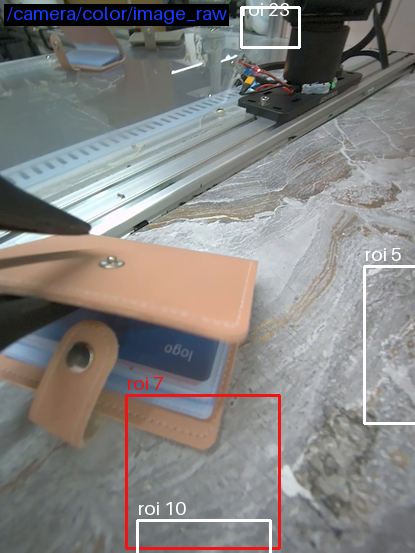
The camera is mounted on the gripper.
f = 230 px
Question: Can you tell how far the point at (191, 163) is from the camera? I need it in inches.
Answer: around 8.2 inches

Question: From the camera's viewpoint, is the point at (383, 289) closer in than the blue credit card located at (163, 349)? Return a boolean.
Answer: false

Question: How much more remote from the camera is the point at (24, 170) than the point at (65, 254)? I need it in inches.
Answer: around 4.3 inches

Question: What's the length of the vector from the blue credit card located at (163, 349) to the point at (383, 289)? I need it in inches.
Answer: around 4.6 inches

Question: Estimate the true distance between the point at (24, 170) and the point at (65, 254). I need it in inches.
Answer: around 6.8 inches

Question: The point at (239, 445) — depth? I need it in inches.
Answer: around 3.7 inches

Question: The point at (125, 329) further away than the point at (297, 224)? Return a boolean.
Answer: false

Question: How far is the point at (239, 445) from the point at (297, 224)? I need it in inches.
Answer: around 5.1 inches

